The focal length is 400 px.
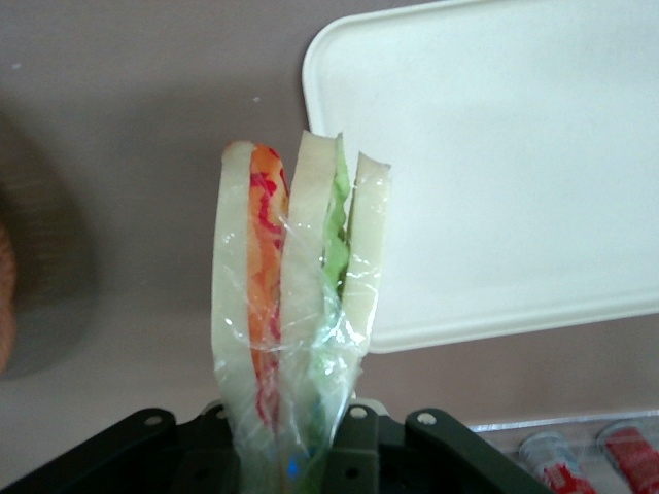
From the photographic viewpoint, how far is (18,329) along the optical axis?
0.350m

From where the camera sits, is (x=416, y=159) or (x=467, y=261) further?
(x=467, y=261)

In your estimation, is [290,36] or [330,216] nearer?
[330,216]

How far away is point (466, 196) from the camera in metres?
0.308

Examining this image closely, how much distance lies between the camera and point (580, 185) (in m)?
0.309

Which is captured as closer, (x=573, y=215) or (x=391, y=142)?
(x=391, y=142)

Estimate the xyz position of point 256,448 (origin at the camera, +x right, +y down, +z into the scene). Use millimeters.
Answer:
(-19, 49, 100)

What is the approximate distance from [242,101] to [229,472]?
9.52 inches

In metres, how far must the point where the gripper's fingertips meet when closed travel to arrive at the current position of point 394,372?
0.255

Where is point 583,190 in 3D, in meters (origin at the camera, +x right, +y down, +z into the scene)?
(0.196, -0.048, 0.311)

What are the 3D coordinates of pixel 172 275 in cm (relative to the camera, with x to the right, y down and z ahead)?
(-13.4, 1.9, 33.3)

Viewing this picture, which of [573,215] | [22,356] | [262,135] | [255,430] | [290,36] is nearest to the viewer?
[255,430]

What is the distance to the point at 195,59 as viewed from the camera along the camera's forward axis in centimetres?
25.8

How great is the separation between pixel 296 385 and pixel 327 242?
40 mm

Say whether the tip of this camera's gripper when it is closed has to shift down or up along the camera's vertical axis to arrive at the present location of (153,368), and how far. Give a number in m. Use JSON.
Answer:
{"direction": "down", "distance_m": 0.060}

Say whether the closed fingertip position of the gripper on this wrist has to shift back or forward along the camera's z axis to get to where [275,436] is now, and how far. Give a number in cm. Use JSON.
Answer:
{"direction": "back", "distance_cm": 6.4}

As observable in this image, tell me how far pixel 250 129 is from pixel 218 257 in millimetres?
192

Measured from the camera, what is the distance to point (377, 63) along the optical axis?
0.856 ft

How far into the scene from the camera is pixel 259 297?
107mm

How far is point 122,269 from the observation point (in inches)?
12.90

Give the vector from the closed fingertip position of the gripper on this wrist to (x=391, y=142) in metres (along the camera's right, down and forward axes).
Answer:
(0.055, -0.131, 0.122)

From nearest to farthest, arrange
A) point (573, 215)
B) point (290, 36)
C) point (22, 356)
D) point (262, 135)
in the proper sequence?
point (290, 36) < point (262, 135) < point (573, 215) < point (22, 356)

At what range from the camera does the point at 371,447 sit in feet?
0.318

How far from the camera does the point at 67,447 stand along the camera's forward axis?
1.408 ft

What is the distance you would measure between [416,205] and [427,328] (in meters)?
0.123

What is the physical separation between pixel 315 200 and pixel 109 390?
0.378m

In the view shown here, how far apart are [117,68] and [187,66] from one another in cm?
4.5
